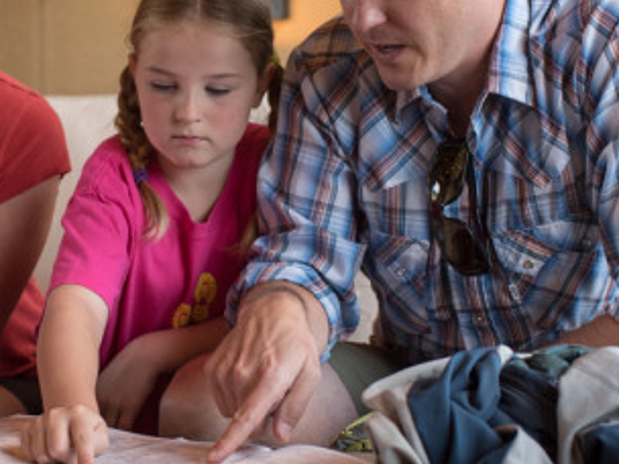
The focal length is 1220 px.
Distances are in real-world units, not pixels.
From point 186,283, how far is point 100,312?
0.22m

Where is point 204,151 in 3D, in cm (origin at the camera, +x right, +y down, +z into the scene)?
(-14, -10, 159)

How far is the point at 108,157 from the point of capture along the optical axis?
5.47ft

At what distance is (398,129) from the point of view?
5.21 ft

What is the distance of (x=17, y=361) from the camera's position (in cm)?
193

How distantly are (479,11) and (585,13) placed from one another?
0.42 feet

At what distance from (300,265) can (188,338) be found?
0.63 ft

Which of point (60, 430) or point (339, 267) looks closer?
point (60, 430)

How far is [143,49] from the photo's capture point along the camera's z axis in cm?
160

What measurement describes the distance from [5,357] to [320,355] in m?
0.69

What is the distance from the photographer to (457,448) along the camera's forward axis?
969 millimetres

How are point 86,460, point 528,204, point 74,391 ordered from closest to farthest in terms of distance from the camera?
point 86,460 → point 74,391 → point 528,204

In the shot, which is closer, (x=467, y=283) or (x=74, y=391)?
(x=74, y=391)

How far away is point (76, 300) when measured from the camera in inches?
57.3

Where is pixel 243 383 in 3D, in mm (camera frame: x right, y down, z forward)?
(-67, 151, 1230)

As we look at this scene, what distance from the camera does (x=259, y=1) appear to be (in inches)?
64.8

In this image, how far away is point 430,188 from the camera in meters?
1.58

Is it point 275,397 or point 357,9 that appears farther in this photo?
point 357,9

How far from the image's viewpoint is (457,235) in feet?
5.19

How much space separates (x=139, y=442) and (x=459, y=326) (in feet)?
1.91

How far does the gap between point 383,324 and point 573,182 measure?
15.2 inches

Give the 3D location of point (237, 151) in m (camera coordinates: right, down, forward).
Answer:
(-0.10, -0.12, 1.76)

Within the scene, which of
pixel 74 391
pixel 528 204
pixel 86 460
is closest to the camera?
pixel 86 460
